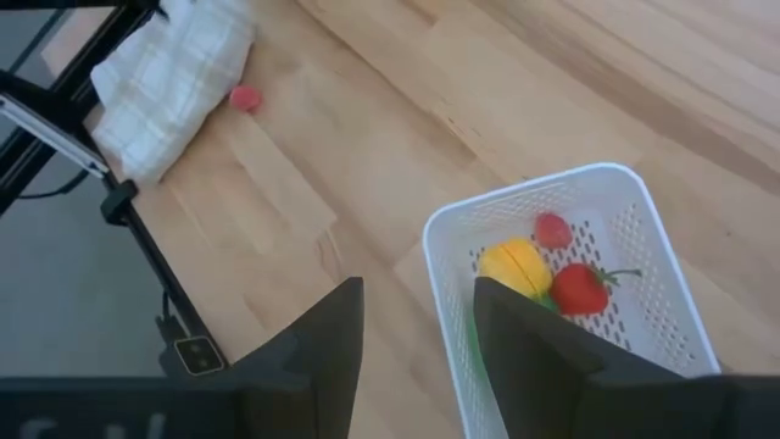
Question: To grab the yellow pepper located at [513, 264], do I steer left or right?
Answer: For the yellow pepper located at [513, 264], it's right.

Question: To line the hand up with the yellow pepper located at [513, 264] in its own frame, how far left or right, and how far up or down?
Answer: Move 8.7 cm right and 8.0 cm down.

